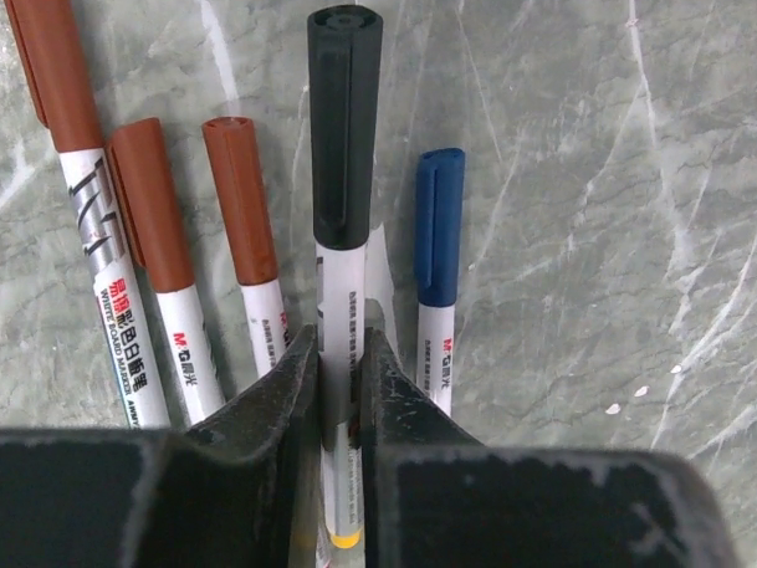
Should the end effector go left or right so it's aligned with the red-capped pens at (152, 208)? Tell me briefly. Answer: From what I can see, left.
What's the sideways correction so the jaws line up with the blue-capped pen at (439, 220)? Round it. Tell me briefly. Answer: 2 cm right, more or less.
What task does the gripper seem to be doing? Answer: Picking up or placing a marker
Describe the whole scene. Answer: A dark gripper holds a white marker with a black cap above a gray, marble-patterned surface. Three markers with reddish-brown caps lie to the left, and one with a blue cap lies to the right. A few small pale specks are on the surface at the right.
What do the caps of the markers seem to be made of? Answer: Plastic
